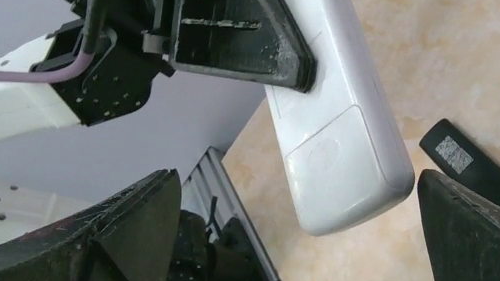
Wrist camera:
The approach-axis offset between the TCP and the white remote at column 334, row 106 is 0.025 m.
With respect to the gripper tips, the lateral displacement of the white remote at column 334, row 106 is 0.014 m right.
